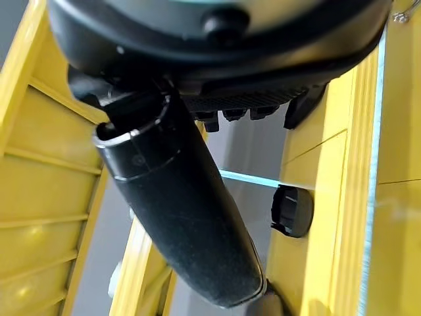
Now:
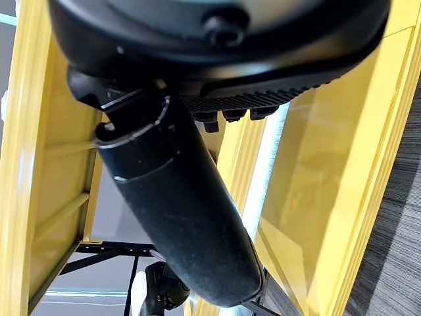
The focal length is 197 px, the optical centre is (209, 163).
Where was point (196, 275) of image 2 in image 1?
on the gripper
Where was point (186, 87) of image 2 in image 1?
on the gripper
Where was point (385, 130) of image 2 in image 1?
out of view
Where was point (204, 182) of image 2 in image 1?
on the gripper
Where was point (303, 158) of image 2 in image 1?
[410, 298]
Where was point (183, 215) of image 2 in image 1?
on the gripper
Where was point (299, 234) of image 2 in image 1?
out of view
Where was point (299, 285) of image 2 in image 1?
out of view
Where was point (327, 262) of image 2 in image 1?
out of view
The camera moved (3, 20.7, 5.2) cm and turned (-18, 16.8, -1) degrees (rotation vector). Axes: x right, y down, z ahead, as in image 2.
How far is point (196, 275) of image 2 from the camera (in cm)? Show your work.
In image 1: it moves with the camera, so can't triangulate
Estimated depth ≈ 8.1 cm
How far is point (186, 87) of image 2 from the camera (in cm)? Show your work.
In image 1: it moves with the camera, so can't triangulate
Estimated depth ≈ 6.3 cm
